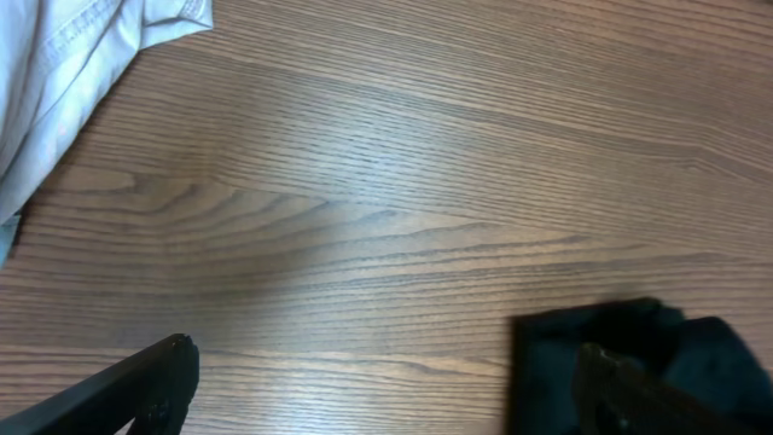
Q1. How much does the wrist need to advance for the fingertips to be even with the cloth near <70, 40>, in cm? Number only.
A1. 15.0

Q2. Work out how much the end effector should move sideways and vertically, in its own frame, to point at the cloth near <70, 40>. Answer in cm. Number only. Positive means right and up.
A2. [-16.3, 6.6]

